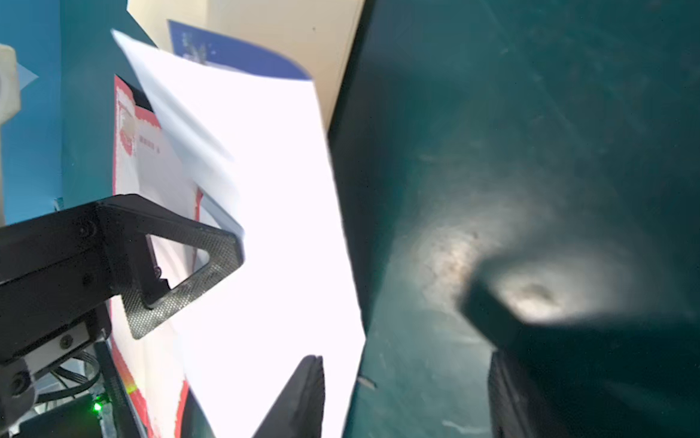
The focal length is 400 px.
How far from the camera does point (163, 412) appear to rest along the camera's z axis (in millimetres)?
318

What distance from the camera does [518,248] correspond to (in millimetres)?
94

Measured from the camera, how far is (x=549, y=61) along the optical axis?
0.078m

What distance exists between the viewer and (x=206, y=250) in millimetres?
188

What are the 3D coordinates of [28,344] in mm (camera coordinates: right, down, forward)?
(-120, 42, 176)

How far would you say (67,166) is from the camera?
0.509 metres

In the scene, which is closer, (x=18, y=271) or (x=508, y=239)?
(x=508, y=239)

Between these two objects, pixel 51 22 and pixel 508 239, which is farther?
pixel 51 22

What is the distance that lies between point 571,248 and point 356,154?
0.226 feet

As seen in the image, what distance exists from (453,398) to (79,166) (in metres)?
0.473

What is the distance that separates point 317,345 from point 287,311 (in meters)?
0.020

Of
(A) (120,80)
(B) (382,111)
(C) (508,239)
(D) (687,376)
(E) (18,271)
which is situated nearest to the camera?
(D) (687,376)

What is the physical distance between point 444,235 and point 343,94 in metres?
0.053

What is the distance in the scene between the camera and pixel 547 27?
3.04 inches

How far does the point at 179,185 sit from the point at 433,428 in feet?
0.592

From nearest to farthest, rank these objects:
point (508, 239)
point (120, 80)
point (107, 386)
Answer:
1. point (508, 239)
2. point (120, 80)
3. point (107, 386)

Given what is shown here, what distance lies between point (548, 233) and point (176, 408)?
28.0cm

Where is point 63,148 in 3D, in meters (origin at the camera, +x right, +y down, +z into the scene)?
(-0.339, -0.084, 0.516)

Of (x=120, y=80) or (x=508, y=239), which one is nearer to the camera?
(x=508, y=239)

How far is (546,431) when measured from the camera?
0.251ft

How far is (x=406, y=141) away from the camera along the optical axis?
113mm

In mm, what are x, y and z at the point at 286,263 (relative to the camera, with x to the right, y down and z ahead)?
(-24, 15, 167)

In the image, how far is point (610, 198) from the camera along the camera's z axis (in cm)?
7.6
